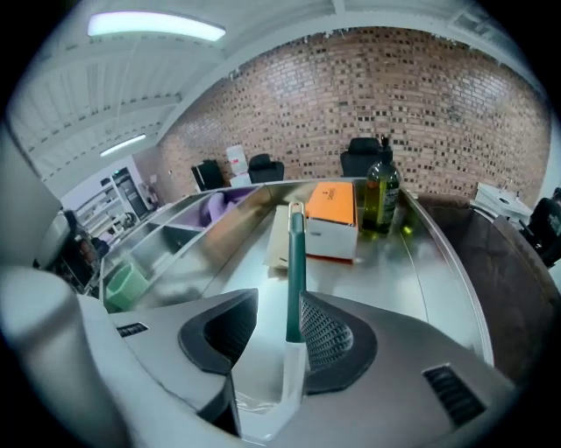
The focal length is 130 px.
Question: What distance separates the dark bottle from the camera, in centimeters? Round it.
Answer: 22 cm

Question: Estimate the camera's range to point [251, 268]. (Unit: centimeters) Round it.
Answer: 24 cm

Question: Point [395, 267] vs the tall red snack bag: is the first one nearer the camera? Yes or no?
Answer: not in frame

